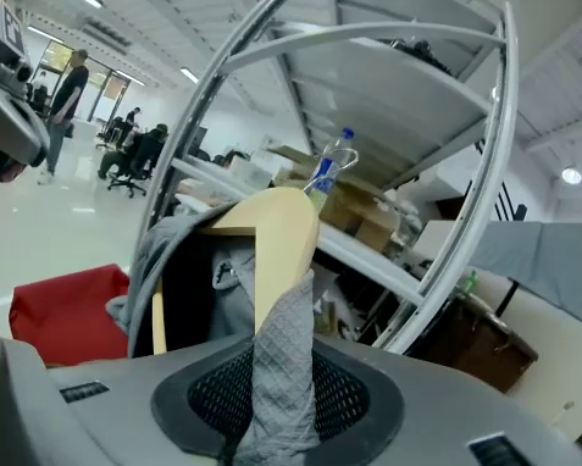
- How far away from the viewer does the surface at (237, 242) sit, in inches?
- ~5.3 in
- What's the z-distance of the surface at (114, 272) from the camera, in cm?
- ~35.3 cm
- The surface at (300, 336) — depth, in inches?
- ~3.4 in
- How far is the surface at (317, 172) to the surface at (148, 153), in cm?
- ~325.1 cm
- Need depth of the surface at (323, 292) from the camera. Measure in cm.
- ~81.2 cm
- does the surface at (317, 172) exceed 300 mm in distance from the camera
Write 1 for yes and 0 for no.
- 1
